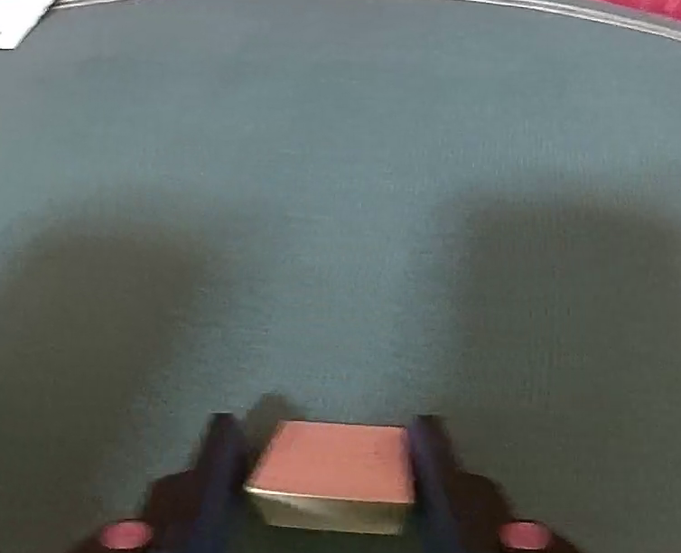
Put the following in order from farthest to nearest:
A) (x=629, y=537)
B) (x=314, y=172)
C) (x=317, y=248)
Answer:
1. (x=314, y=172)
2. (x=317, y=248)
3. (x=629, y=537)

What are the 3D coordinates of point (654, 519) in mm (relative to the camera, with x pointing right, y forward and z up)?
(78, 112, -59)

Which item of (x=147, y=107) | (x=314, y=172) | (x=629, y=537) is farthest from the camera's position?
(x=147, y=107)

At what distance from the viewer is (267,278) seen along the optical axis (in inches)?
6.50

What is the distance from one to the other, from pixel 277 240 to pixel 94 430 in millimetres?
81

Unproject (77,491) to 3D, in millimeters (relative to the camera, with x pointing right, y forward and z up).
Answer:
(-65, 120, -53)

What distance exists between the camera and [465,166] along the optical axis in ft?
0.652

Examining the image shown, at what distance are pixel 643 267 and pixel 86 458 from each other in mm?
176

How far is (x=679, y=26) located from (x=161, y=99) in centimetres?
34.5

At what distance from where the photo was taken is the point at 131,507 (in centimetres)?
11.8

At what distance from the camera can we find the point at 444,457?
0.101 m

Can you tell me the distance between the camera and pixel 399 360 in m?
0.146

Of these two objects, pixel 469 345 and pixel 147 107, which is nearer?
pixel 469 345

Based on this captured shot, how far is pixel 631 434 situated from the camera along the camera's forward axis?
0.128 m

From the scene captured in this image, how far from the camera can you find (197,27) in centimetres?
29.1

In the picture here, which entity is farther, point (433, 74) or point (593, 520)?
point (433, 74)

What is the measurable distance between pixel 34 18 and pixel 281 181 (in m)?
0.279

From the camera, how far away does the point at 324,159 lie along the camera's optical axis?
20.3cm

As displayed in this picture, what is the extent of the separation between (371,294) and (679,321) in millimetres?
98

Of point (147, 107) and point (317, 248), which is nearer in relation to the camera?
point (317, 248)

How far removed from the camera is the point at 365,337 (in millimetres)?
150

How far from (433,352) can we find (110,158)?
5.87 inches

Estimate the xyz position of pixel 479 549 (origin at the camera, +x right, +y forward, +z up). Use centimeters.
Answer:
(2.1, 7.4, -4.0)
